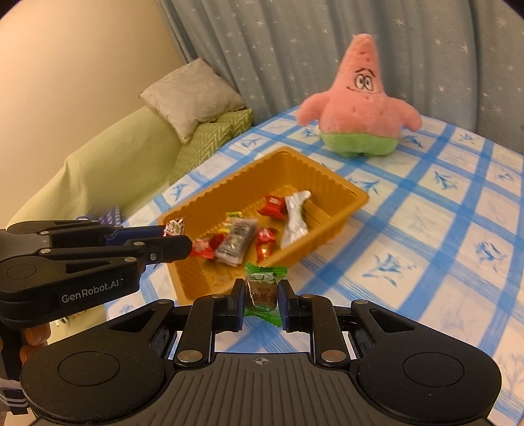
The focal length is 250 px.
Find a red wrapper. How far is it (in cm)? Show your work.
Position in the image: (273, 205)
Opposite edges: (271, 218), (274, 195)
Size in pixels = √((274 - 271)² + (218 - 195)²) = 23 px
True size ≈ 3.9 cm
Depth = focal length · true size / size in pixels = 250 · 3.9 / 23 = 42.4 cm
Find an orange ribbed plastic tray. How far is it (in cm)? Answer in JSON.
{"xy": [344, 188], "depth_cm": 32.2}
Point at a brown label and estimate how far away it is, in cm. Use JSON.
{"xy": [264, 290], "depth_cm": 13.9}
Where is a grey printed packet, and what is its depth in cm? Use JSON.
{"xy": [237, 241], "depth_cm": 36.4}
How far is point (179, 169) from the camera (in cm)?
117.1
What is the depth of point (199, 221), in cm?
42.2
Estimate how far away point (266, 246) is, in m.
0.344
